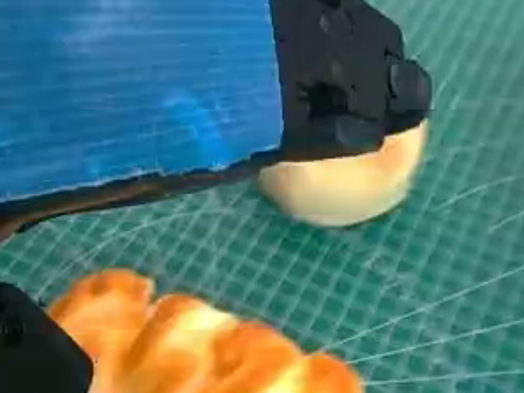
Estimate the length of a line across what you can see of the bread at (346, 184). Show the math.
True size ≈ 6.2 cm
Opposite edges: (277, 205), (419, 163)
Size in pixels = √((419 − 277)² + (205 − 163)²) = 148 px
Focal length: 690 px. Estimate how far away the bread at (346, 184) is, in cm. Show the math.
Depth = focal length × true size / size in pixels = 690 × 6.2 / 148 = 28.9 cm
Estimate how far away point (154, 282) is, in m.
0.284
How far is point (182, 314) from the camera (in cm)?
22.7
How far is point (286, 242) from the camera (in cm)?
29.2
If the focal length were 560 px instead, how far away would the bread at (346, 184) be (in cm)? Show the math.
Depth = focal length × true size / size in pixels = 560 × 6.2 / 148 = 23.5 cm
